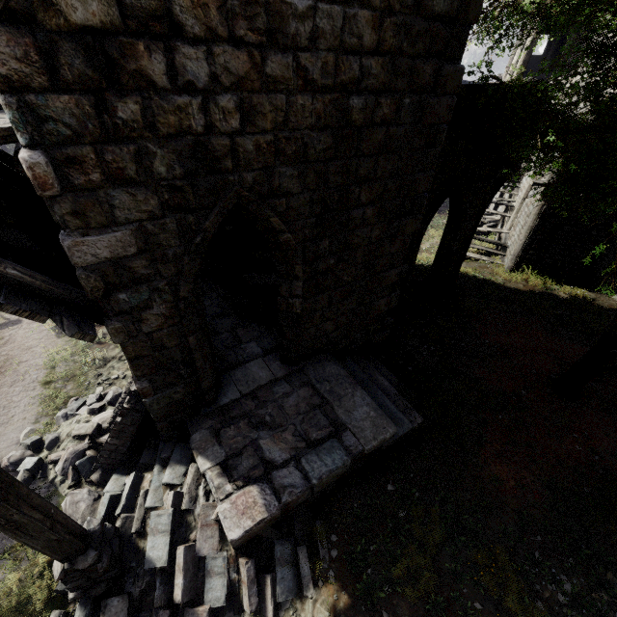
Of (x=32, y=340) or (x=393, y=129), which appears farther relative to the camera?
(x=32, y=340)

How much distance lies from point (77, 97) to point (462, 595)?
802 centimetres

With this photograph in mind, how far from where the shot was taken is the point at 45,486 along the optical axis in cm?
595

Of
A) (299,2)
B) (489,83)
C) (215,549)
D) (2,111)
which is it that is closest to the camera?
(299,2)

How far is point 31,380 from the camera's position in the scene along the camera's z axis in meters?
7.97

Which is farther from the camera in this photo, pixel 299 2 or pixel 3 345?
pixel 3 345

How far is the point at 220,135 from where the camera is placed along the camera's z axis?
11.8 ft

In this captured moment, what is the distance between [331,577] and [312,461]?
1709mm

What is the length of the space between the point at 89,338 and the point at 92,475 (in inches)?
143

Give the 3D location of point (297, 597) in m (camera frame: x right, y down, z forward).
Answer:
(-0.17, 4.43, 4.74)

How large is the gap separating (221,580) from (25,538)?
268cm

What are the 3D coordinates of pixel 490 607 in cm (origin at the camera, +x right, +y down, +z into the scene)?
(275, 454, 468)

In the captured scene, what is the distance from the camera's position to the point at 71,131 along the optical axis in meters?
2.88

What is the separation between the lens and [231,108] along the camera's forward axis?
350cm

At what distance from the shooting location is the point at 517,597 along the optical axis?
4.64 m

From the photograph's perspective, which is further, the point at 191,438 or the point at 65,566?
the point at 191,438

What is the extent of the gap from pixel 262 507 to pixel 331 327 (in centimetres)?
369

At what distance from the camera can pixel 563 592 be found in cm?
484

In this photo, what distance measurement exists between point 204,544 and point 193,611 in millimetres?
769

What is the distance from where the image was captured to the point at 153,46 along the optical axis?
287 centimetres

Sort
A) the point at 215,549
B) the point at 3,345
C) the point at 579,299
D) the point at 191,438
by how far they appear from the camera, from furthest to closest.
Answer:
the point at 579,299, the point at 3,345, the point at 191,438, the point at 215,549

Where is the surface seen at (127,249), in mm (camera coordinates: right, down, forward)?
(-2164, -710, 3693)

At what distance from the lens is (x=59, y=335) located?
31.4 feet
